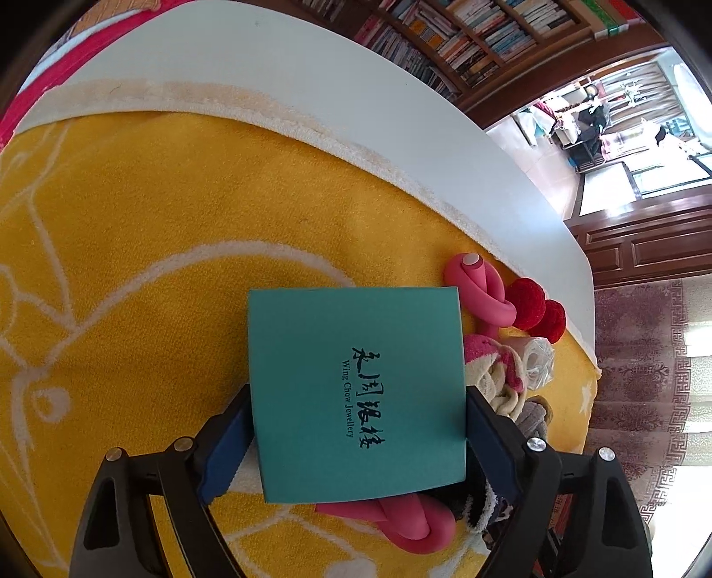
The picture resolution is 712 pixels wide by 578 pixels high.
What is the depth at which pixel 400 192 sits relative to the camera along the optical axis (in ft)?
0.532

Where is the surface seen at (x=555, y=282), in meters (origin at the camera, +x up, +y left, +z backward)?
(0.039, -0.244, -0.279)

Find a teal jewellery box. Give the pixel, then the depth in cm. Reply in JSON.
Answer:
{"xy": [356, 391], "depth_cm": 9.5}

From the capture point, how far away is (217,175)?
111 mm

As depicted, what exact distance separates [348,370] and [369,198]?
0.105 meters

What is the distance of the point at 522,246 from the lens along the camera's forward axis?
24.3cm

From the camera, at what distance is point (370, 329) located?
3.94 inches

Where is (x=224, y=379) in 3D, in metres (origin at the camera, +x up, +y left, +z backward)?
(-0.029, 0.059, -0.106)

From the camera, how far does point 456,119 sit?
0.230 meters

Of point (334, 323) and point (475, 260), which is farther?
point (475, 260)

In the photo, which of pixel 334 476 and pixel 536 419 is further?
pixel 536 419

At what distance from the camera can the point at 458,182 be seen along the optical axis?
0.204 meters

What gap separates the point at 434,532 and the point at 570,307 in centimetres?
34.2

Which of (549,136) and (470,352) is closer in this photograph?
(470,352)

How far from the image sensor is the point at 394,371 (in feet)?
0.324

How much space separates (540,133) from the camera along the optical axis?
1941 millimetres

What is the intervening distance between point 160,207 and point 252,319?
7.7cm

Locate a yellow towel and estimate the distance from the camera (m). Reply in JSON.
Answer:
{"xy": [156, 267], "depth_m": 0.096}

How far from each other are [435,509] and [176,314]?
15.2cm
